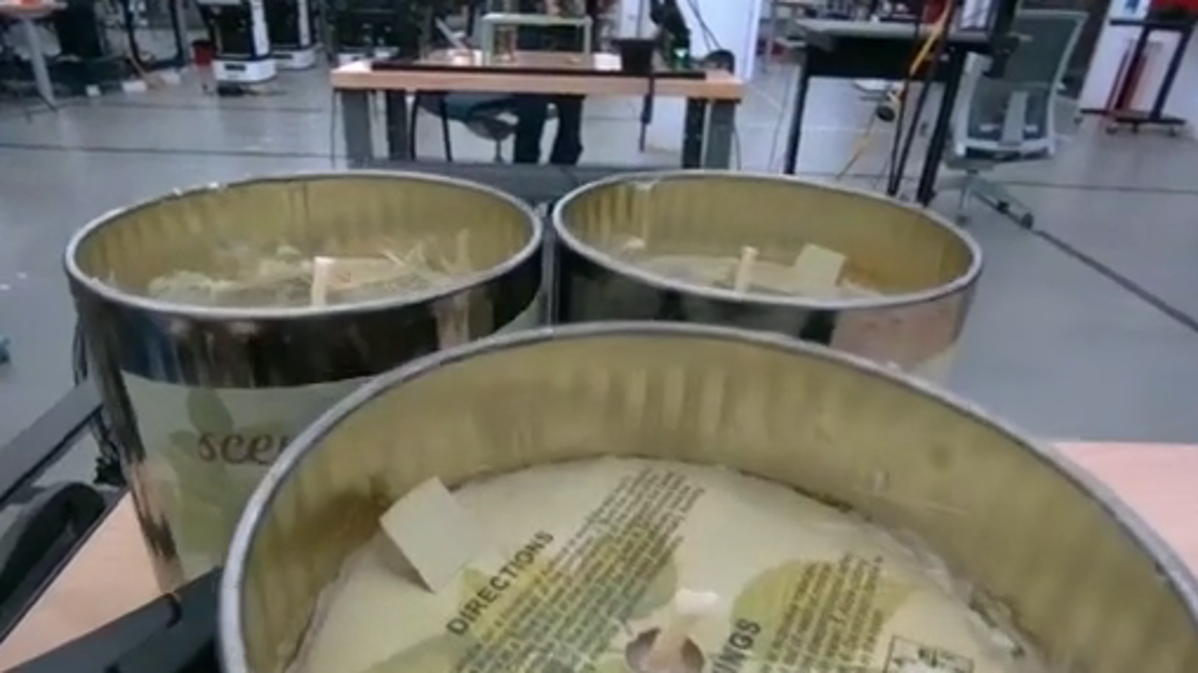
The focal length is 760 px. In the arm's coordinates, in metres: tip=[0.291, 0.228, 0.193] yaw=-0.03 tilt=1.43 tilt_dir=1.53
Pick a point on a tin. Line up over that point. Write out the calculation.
Tin: pixel (744, 636)
Where the gripper would land: (629, 517)
Error right in the image ~ 0.009 m
Error up in the image ~ -0.029 m
Image right, in the arm's axes = (cos(yaw), sin(yaw)) = (cos(-0.03), sin(-0.03)) = (1.000, -0.030)
Image up, in the arm's axes = (-sin(yaw), cos(yaw)) = (0.030, 1.000)
Move = error right * image right + error up * image up = 0.009 * (1.000, -0.030) + (-0.029) * (0.030, 1.000) = (0.008, -0.029) m
Target = tip + move = (0.291, 0.228) + (0.008, -0.029) = (0.299, 0.199) m
Distance to move = sqrt(0.008**2 + (-0.029)**2) = 0.030 m
Lined up already (within 0.02 m)? 0.030 >= 0.02, so no
